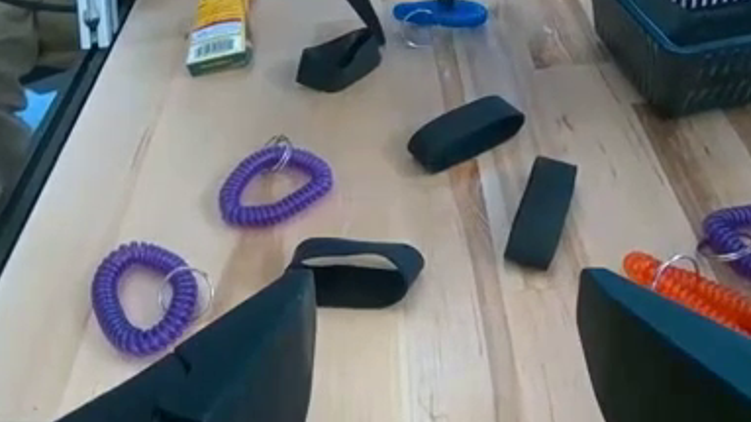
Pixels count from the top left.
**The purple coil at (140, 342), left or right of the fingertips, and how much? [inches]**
Maybe 4.5 in left.

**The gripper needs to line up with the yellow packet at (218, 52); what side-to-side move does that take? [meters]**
0.121 m left or so.

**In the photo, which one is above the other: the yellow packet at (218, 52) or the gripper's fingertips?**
In the photo, the yellow packet at (218, 52) is above the gripper's fingertips.

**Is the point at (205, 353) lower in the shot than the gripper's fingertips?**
Yes.

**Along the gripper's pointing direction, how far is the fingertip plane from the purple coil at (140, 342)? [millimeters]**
Close to 118 mm.

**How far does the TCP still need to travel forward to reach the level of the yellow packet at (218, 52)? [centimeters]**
It's 29.5 cm.

